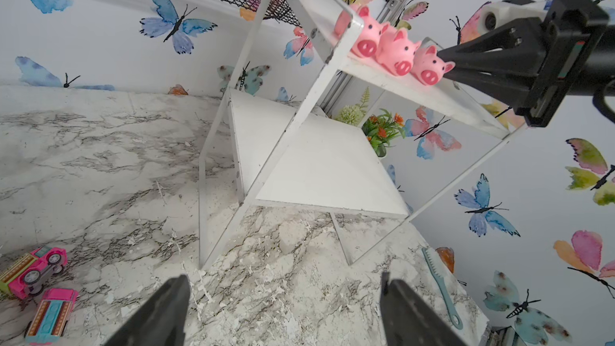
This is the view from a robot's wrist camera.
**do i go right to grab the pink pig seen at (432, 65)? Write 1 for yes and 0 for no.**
1

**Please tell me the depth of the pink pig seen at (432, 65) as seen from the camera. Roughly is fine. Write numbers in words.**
Twenty-four centimetres.

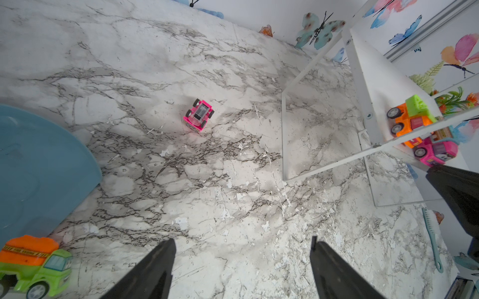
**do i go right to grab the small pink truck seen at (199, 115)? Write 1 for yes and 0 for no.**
0

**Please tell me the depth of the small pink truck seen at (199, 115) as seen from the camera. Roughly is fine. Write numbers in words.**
Twenty-four centimetres.

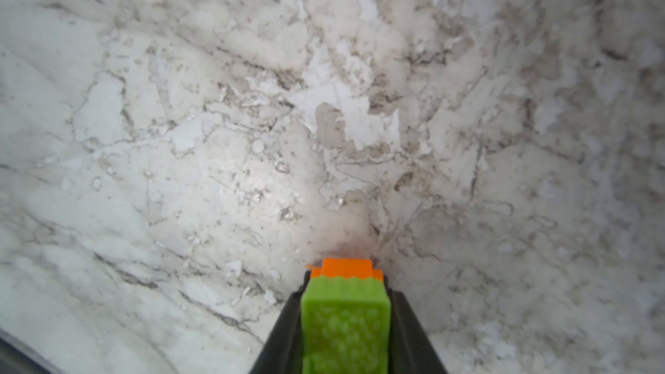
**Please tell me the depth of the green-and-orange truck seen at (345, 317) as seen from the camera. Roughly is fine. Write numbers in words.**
Eight centimetres.

